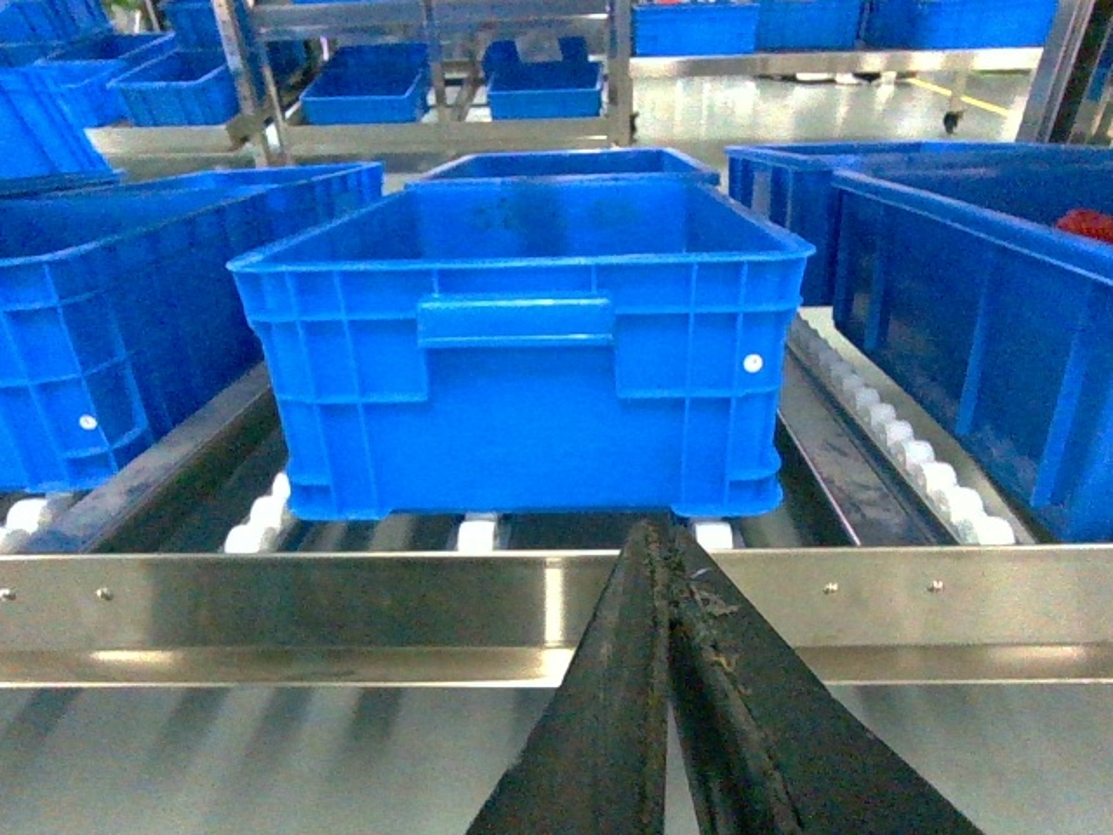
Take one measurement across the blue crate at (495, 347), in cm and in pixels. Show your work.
Real span ≈ 28.8 cm
Endpoints: (265, 349), (784, 345)
Span in pixels = √((784 − 265)² + (349 − 345)²) = 519 px
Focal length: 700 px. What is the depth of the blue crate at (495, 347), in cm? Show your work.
Depth = focal length × real span ÷ span in pixels = 700 × 28.8 ÷ 519 = 38.8 cm
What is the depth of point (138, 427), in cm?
49.8
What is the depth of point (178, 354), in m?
0.549
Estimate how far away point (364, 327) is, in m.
0.379
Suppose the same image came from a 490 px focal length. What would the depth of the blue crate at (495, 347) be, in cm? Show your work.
Depth = focal length × real span ÷ span in pixels = 490 × 28.8 ÷ 519 = 27.2 cm
